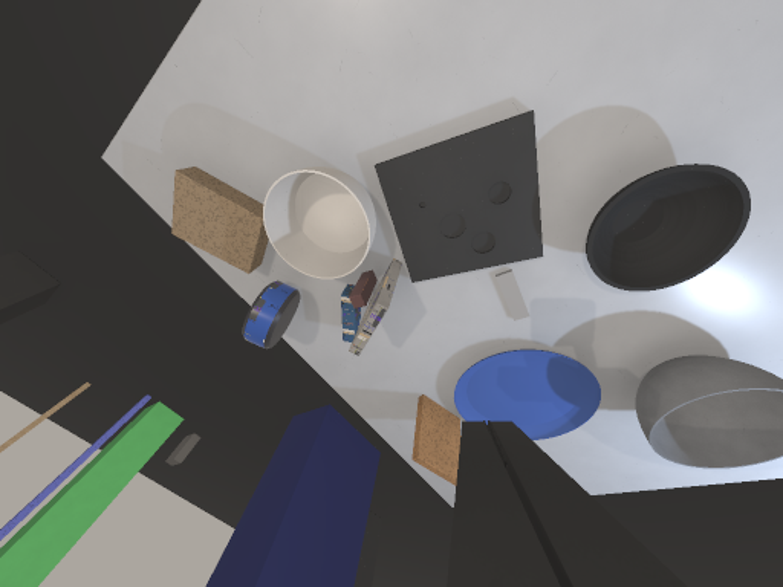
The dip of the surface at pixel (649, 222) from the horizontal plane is 0 degrees.
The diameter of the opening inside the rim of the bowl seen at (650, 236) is 10.4 cm.
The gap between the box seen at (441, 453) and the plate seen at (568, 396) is 1.7 cm.
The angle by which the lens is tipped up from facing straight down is 33 degrees.
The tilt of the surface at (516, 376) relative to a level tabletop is 0 degrees.
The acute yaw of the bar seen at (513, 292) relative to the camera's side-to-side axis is 61 degrees.
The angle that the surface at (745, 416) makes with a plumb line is 23 degrees.
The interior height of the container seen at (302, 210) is 5.2 cm.
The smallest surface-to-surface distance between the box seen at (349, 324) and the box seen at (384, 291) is 1.2 cm.
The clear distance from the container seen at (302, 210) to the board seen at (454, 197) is 1.4 cm.
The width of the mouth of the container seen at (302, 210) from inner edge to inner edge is 10.7 cm.
